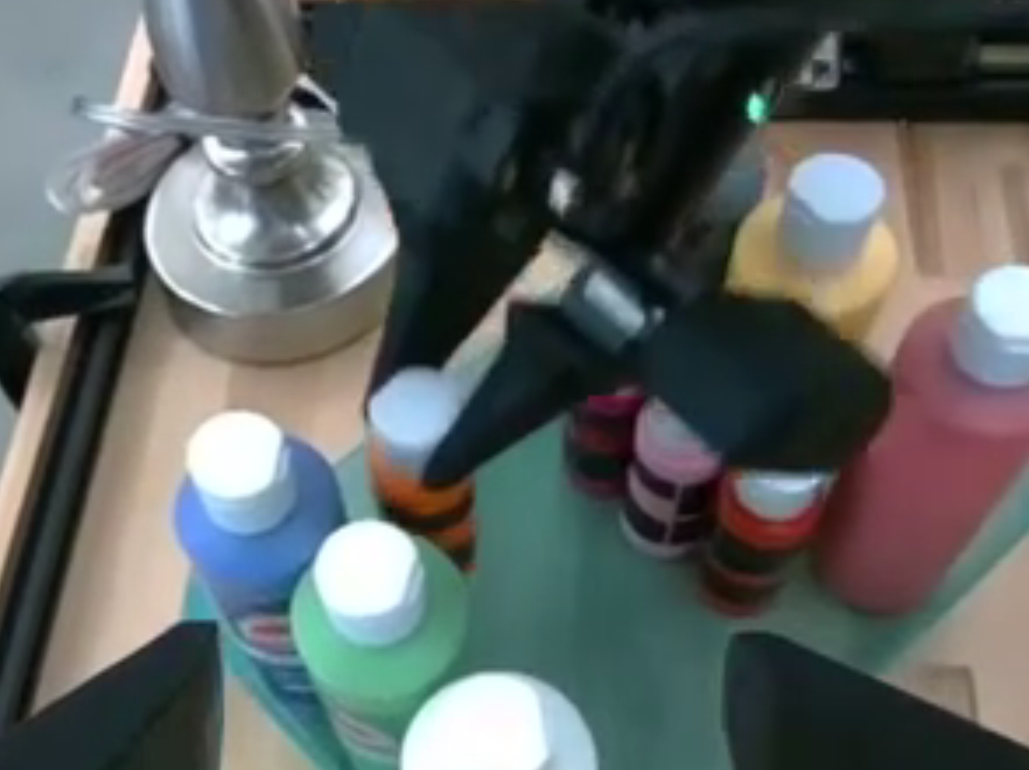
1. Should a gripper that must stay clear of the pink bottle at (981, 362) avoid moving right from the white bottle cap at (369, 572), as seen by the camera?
Yes.
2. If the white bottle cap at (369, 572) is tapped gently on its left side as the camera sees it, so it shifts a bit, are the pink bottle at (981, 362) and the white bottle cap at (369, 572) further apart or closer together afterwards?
Closer together.
